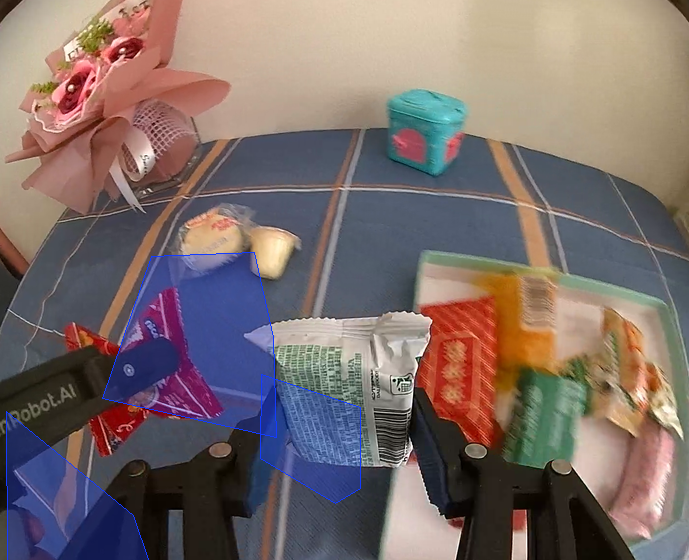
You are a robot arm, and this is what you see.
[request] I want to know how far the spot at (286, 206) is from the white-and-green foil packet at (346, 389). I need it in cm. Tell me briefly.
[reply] About 26.1 cm, straight-line.
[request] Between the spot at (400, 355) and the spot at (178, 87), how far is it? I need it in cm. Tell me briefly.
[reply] Approximately 33.8 cm.
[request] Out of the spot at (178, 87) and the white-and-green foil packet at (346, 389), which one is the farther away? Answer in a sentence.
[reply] The spot at (178, 87) is further away.
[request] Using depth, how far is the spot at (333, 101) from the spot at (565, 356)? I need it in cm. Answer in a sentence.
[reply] The distance is about 43.6 cm.
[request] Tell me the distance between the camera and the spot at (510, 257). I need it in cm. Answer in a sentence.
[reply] It's roughly 25.8 cm from the lens.
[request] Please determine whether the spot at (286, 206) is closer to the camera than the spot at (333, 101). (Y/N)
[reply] Y
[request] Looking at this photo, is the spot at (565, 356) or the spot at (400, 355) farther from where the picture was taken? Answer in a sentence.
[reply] The spot at (565, 356) is farther.
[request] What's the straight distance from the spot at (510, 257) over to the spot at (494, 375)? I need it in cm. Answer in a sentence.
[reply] I get 13.9 cm.
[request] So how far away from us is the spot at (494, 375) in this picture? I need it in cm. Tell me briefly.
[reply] Looks like 16.6 cm.
